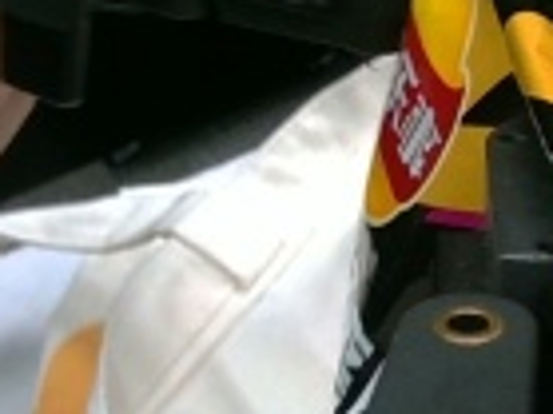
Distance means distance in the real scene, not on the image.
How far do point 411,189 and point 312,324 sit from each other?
0.15m

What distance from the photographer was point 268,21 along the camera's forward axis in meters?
0.17

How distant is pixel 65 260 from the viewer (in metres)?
0.39

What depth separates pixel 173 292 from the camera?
0.27 metres

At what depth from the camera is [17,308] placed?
0.38 metres

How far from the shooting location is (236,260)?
0.28 m

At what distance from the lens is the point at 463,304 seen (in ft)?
0.24

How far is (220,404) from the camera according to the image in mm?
256

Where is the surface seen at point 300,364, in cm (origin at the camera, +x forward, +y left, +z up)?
(25.9, -0.8, -4.5)

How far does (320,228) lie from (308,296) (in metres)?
0.03

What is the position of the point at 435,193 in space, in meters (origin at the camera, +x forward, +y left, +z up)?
(0.114, -0.021, 0.002)

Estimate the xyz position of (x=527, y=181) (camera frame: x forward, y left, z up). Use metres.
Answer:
(0.088, -0.026, 0.003)

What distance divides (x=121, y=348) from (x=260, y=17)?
0.12 meters

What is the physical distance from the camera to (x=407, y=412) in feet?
0.20

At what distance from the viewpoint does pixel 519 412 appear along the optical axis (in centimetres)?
6.0
